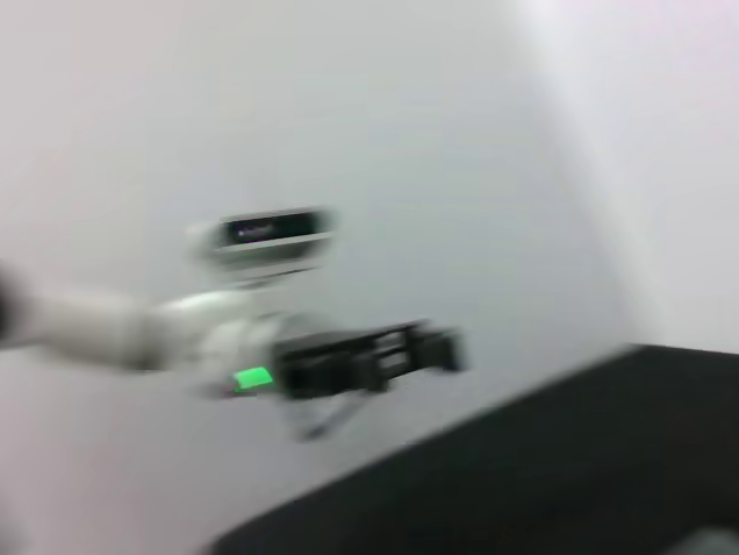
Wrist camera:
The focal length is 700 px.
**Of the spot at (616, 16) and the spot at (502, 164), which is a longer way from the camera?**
spot at (502, 164)

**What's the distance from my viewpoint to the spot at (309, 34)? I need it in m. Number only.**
0.802

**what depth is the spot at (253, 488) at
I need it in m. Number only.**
0.808

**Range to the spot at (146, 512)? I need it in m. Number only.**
0.773

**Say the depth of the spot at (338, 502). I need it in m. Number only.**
0.745

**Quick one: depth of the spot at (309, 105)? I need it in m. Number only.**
0.807

